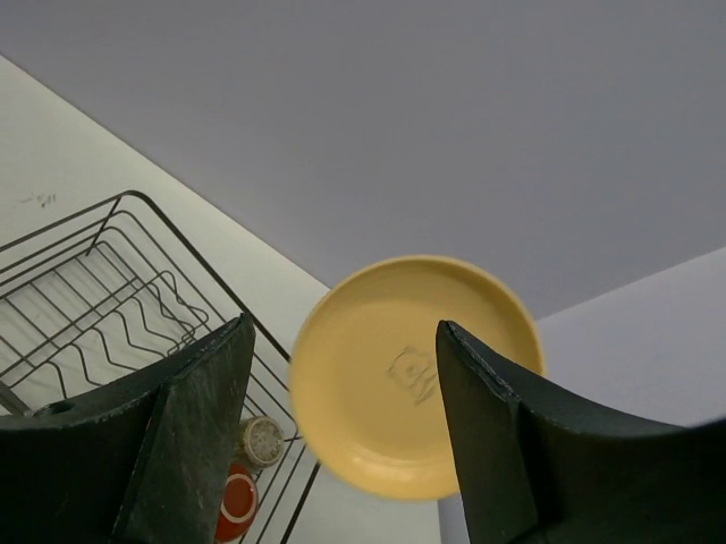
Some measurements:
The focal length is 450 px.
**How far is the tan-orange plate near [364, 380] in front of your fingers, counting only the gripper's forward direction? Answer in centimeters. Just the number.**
8.0

